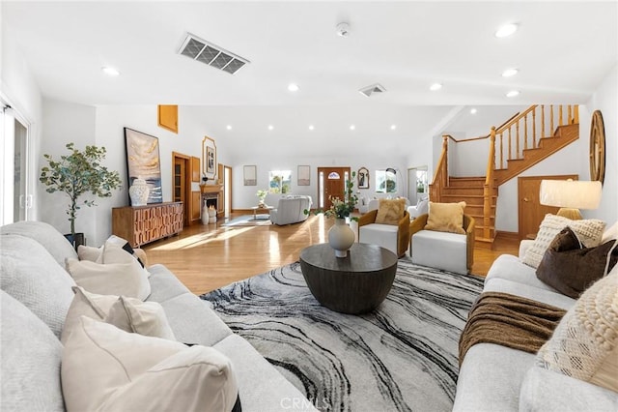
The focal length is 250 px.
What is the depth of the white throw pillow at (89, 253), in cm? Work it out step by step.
Opposite edges: (77, 252), (102, 253)
Real size: about 15.0 cm
Size in the image = sqrt((102 - 77)^2 + (253 - 252)^2) = 25 px
Distance from the camera = focal length * real size / size in the image = 250 * 15.0 / 25 = 150.0 cm
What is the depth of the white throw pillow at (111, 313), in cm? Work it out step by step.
Opposite edges: (60, 333), (173, 333)
Real size: about 32.4 cm
Size in the image = 173 - 60 = 113 px
Distance from the camera = focal length * real size / size in the image = 250 * 32.4 / 113 = 71.7 cm
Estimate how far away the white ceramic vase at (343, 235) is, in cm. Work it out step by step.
Opposite edges: (341, 218), (341, 257)
Real size: about 35.1 cm
Size in the image = 257 - 218 = 39 px
Distance from the camera = focal length * real size / size in the image = 250 * 35.1 / 39 = 225.0 cm
